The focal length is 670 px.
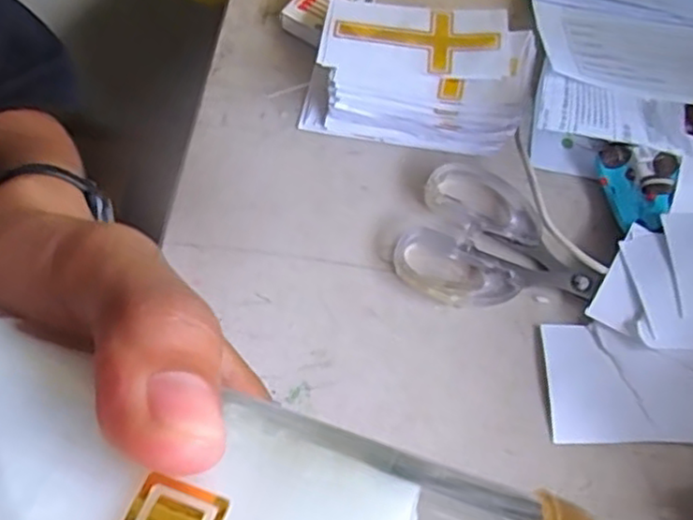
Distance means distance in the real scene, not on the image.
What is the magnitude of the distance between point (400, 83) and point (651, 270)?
167 millimetres

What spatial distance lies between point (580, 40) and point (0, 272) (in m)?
0.371

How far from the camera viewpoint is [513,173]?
375 mm

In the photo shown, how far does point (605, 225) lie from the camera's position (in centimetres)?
37.6

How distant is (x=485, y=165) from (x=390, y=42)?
0.298ft

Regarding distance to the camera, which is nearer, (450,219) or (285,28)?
(450,219)

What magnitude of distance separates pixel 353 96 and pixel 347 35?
4.2 centimetres

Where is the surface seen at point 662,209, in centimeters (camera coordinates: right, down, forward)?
(16.8, -2.7, 36.0)

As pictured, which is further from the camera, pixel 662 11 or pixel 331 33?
pixel 662 11

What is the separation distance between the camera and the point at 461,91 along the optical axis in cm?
37.5

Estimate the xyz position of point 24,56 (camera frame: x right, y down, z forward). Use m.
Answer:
(-0.157, -0.099, 0.326)

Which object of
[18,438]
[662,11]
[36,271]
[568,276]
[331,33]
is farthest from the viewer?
[662,11]

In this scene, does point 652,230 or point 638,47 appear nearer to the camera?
point 652,230

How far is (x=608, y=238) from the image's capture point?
1.211 feet

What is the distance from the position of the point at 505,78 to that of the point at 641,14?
0.132m

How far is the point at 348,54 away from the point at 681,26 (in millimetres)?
217

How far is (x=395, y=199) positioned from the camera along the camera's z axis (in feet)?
1.232

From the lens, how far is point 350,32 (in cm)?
39.2

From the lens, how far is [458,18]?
0.405m

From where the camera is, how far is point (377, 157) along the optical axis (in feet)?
1.273

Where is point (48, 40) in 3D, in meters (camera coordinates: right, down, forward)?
(-0.155, -0.114, 0.348)

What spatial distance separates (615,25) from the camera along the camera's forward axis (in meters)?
0.425

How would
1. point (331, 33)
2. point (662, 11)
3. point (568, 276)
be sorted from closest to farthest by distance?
point (568, 276) < point (331, 33) < point (662, 11)
